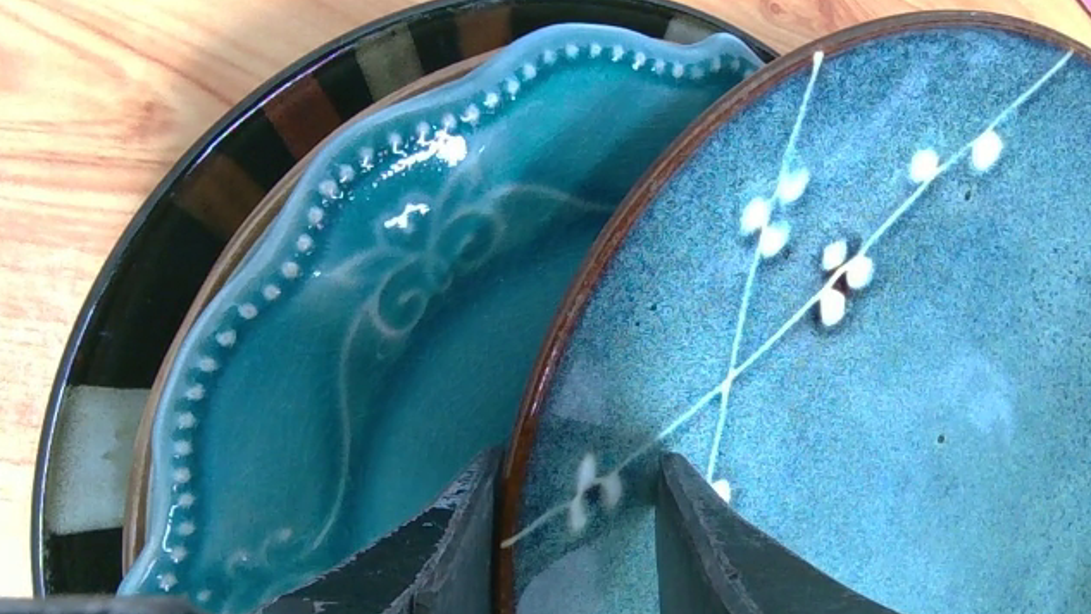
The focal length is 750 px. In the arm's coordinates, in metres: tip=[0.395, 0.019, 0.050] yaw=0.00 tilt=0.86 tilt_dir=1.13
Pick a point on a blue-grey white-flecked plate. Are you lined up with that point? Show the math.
Blue-grey white-flecked plate: pixel (900, 306)
Going straight down, the gripper lands at: (580, 464)
Error right in the picture ≈ 0.076 m
Error up in the picture ≈ 0.032 m
Picture right, in the arm's axes = (cos(yaw), sin(yaw)) = (cos(0.00), sin(0.00)) = (1.000, 0.000)
Picture up, in the arm's axes = (-sin(yaw), cos(yaw)) = (0.000, 1.000)
Move = error right × picture right + error up × picture up = 0.076 × (1.000, 0.000) + 0.032 × (0.000, 1.000) = (0.076, 0.032) m
New position = tip + move = (0.395, 0.019) + (0.076, 0.032) = (0.471, 0.051) m
Length of the move = √(0.076² + 0.032²) = 0.082 m
Lined up (within 0.02 m)? 0.082 ≥ 0.02, so no
